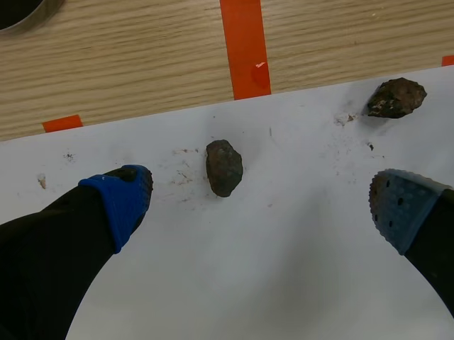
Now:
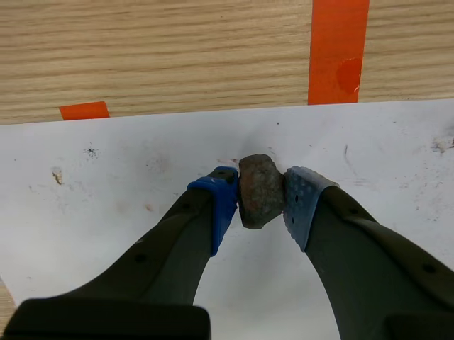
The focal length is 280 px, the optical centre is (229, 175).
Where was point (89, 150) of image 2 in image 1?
[68, 155]
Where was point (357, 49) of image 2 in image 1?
[262, 56]
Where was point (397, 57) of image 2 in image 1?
[291, 59]
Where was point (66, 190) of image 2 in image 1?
[49, 193]
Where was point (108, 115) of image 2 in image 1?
[81, 124]
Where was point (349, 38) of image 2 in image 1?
[254, 49]
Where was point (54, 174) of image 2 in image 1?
[39, 180]
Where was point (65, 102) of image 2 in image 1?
[47, 118]
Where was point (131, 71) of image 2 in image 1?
[97, 89]
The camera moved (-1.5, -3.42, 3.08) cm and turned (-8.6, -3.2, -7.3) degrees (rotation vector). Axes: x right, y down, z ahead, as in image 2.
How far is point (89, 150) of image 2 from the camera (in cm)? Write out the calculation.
In image 1: (68, 155)
Lens distortion: small
With the camera's turn undone = (68, 155) rotated by (8.6, 3.2, 7.3) degrees = (91, 94)
Disparity in y = 94 − 150 = -56 px
Pixels from centre = 94 − 175 = -81 px
Depth = (focal length × move down − pixels from centre × move ahead) / disparity = (280 × (-3.42) − (-81) × 3.08) / (-56) = (-957.6 − (-249.48)) / (-56) = -708.12 / (-56) = 12.6 cm
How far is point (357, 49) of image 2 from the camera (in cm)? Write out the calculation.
In image 1: (262, 56)
Lens distortion: small
With the camera's turn undone = (262, 56) rotated by (8.6, 3.2, 7.3) degrees = (300, 8)
Disparity in x = 300 − 357 = -57 px
Pixels from centre = 300 − 229 = 71 px
Depth = (focal length × move right − pixels from centre × move ahead) / disparity = (280 × (-1.5) − 71 × 3.08) / (-57) = (-420 − 218.68) / (-57) = -638.68 / (-57) = 11.2 cm
